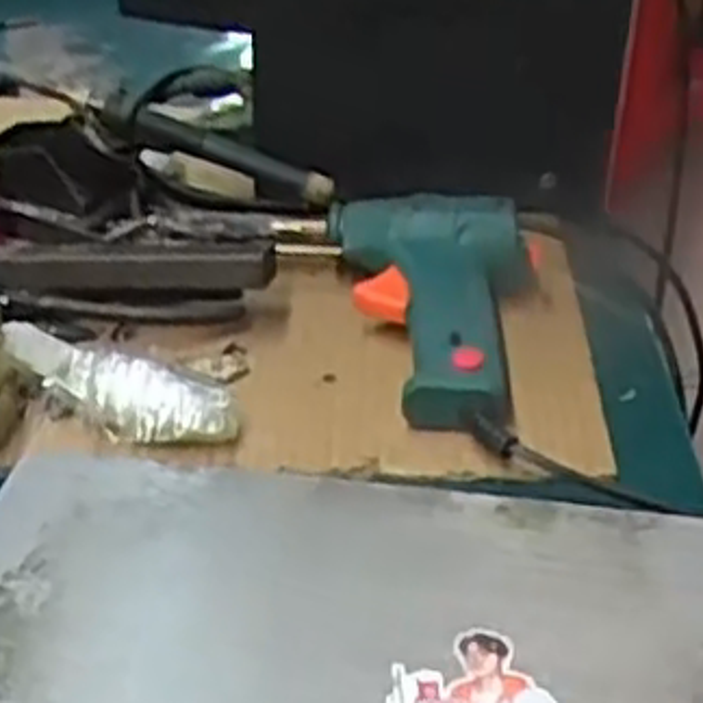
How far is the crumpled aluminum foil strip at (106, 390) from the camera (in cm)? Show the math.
Edges: (4, 349), (240, 427)
Real span ≈ 10.0 cm
Span in pixels = √((240 - 4)² + (427 - 349)²) = 249 px
Focal length ≈ 1300 px
Depth = focal length × real span / span in pixels = 1300 × 10.0 / 249 = 52.2 cm
